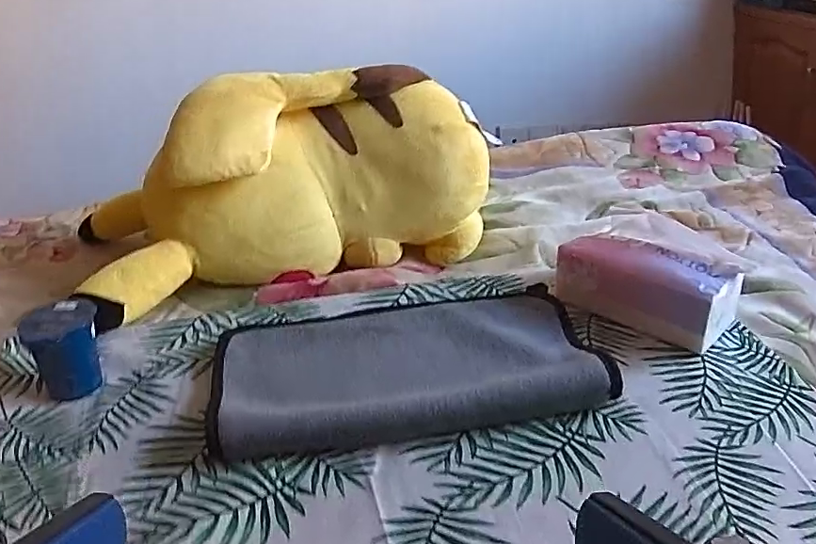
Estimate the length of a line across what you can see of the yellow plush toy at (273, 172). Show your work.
True span: about 21.2 cm
Opposite edges: (255, 75), (292, 270)
Apparent span = sqrt((292 - 255)^2 + (270 - 75)^2) = 198 px
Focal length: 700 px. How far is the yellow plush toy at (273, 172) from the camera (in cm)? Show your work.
Depth = focal length * true span / apparent span = 700 * 21.2 / 198 = 74.9 cm
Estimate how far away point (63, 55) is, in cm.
151.4
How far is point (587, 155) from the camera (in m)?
1.005
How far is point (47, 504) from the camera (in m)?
0.429
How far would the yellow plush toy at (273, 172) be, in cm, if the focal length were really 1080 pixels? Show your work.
Depth = focal length * true span / apparent span = 1080 * 21.2 / 198 = 115.6 cm
